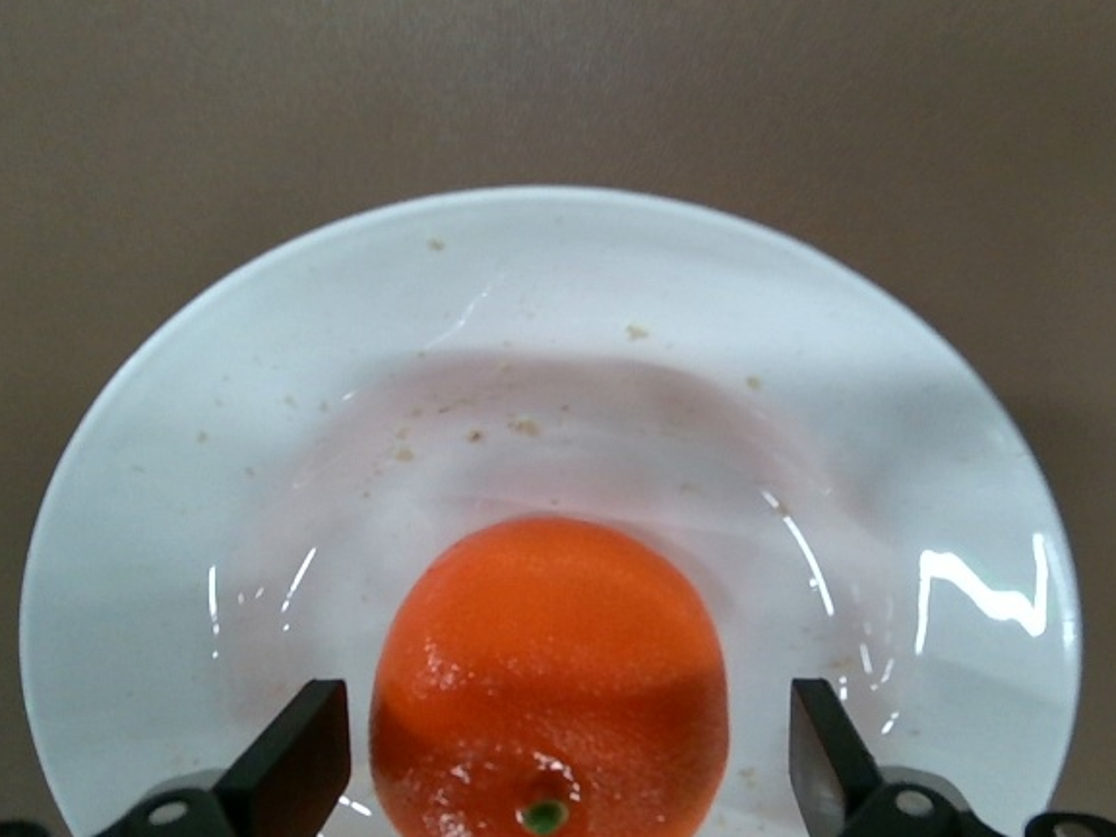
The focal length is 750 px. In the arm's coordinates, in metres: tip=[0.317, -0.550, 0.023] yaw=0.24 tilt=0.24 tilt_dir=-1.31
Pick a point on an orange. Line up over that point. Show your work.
Orange: at (549, 706)
Spot straight below the gripper: (571, 696)
Error right in the picture ≈ -0.002 m
Error up in the picture ≈ 0.021 m
Picture right, in the arm's axes = (cos(yaw), sin(yaw)) = (cos(0.24), sin(0.24)) = (0.971, 0.238)
Picture up, in the arm's axes = (-sin(yaw), cos(yaw)) = (-0.238, 0.971)
Move = error right × picture right + error up × picture up = -0.002 × (0.971, 0.238) + 0.021 × (-0.238, 0.971) = (-0.007, 0.020) m
New position = tip + move = (0.317, -0.550) + (-0.007, 0.020) = (0.310, -0.530) m
Length of the move = √((-0.007)² + 0.020²) = 0.021 m
Lined up before moving (within 0.02 m)? 0.021 ≥ 0.02, so no
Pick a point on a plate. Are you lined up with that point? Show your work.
Plate: at (442, 367)
Spot straight below the gripper: (571, 696)
Error right in the picture ≈ -0.026 m
Error up in the picture ≈ 0.070 m
Picture right, in the arm's axes = (cos(yaw), sin(yaw)) = (cos(0.24), sin(0.24)) = (0.971, 0.238)
Picture up, in the arm's axes = (-sin(yaw), cos(yaw)) = (-0.238, 0.971)
Move = error right × picture right + error up × picture up = -0.026 × (0.971, 0.238) + 0.070 × (-0.238, 0.971) = (-0.042, 0.062) m
New position = tip + move = (0.317, -0.550) + (-0.042, 0.062) = (0.275, -0.488) m
Length of the move = √((-0.042)² + 0.062²) = 0.075 m
Lined up (within 0.02 m)? 0.075 ≥ 0.02, so no
